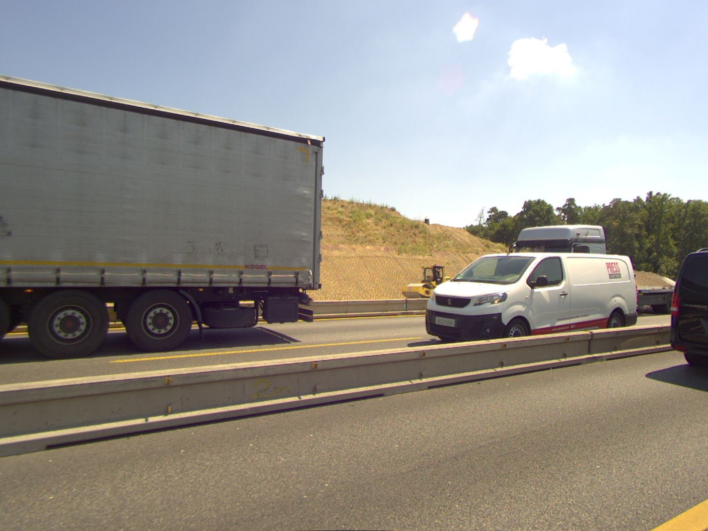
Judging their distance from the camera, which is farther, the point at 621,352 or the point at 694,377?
the point at 621,352

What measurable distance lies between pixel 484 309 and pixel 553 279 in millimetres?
1526

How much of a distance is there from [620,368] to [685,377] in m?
0.77

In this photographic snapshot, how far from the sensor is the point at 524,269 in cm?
995

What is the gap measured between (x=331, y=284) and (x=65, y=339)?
5026mm

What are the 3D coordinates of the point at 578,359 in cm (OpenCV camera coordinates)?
(373, 150, 728)

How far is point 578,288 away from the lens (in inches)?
349

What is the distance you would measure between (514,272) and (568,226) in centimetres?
537

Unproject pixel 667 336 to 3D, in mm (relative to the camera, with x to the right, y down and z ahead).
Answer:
(4392, 953, 6143)

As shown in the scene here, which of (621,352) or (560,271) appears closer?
(621,352)

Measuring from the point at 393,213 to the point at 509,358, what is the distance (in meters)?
59.1

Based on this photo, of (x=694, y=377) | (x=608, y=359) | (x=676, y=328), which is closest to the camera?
(x=676, y=328)

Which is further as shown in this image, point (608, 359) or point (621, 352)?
point (621, 352)

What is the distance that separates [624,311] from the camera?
32.7 feet

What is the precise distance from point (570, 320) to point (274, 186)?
6.33 meters

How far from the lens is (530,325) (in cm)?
813

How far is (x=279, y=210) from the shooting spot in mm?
8331

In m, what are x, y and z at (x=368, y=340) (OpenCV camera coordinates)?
(0.29, 1.41, 8.52)

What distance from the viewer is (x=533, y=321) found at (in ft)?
27.1

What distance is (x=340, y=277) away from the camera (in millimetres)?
8894

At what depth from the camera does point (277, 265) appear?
836cm

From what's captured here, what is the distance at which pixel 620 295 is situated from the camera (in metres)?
9.71

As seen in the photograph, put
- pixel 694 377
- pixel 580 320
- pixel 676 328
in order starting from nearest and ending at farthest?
pixel 676 328 < pixel 694 377 < pixel 580 320
